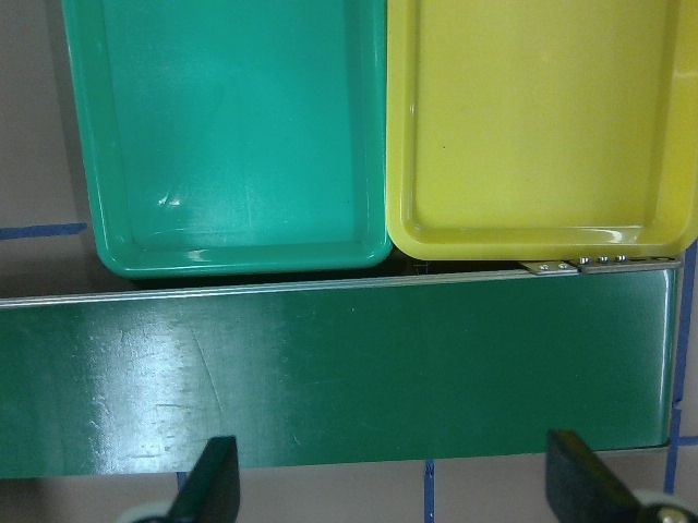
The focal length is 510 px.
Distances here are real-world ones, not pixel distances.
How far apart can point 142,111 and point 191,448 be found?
0.284 metres

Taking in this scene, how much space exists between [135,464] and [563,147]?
0.447 meters

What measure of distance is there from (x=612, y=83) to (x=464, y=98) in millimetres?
123

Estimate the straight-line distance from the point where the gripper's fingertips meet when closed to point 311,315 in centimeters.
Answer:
23.7

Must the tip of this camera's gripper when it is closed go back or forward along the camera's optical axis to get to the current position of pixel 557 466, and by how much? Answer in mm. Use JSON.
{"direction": "back", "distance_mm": 23}

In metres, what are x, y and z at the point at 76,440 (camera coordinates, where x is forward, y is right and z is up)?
(0.415, -0.225, -0.147)

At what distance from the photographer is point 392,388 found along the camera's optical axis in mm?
404

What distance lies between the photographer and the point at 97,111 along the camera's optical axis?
416mm

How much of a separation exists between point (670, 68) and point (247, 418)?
45.0 cm

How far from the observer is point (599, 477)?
11.7cm

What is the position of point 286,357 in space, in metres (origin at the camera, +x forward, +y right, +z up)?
(0.400, -0.051, -0.076)

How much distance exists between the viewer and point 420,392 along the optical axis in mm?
405

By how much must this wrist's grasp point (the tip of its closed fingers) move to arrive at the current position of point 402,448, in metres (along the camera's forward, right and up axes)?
(0.254, 0.030, -0.095)

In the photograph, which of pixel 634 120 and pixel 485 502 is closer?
pixel 634 120

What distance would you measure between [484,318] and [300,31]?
0.274 meters

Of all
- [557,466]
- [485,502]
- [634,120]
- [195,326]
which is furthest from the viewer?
[485,502]

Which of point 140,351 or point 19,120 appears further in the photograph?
point 19,120

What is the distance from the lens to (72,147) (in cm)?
43.6

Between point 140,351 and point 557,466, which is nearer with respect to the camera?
point 557,466

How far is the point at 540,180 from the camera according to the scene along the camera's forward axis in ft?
1.435

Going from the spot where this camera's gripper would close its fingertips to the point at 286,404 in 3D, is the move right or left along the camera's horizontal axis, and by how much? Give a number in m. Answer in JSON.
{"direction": "left", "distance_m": 0.064}

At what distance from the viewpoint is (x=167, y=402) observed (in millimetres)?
408

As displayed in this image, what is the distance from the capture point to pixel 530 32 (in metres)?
0.411

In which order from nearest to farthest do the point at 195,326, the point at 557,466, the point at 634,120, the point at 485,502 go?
1. the point at 557,466
2. the point at 195,326
3. the point at 634,120
4. the point at 485,502

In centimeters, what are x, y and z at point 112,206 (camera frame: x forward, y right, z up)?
(43.2, -20.3, 4.7)

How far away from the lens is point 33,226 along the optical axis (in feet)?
1.477

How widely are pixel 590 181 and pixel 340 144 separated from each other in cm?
21.8
